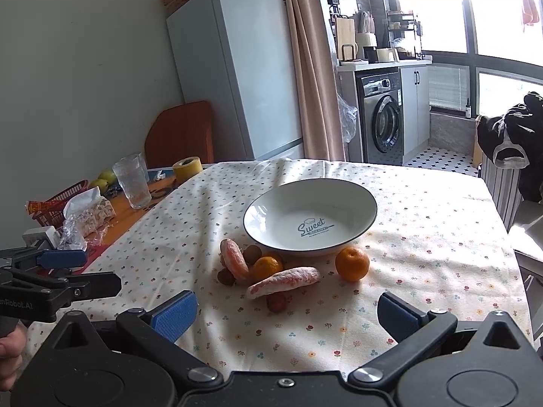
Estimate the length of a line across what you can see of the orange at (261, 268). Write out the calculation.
Physical size ≈ 3.8 cm
Edges: (251, 274), (278, 260)
Size in the image = √((278 − 251)² + (274 − 260)²) = 30 px
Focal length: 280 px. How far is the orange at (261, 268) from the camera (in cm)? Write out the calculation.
Depth = focal length × physical size ÷ size in the image = 280 × 3.8 ÷ 30 = 35.5 cm
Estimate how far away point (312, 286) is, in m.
0.345
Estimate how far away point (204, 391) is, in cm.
5.1
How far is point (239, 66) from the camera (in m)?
1.029
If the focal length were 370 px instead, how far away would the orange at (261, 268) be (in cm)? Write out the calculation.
Depth = focal length × physical size ÷ size in the image = 370 × 3.8 ÷ 30 = 46.9 cm
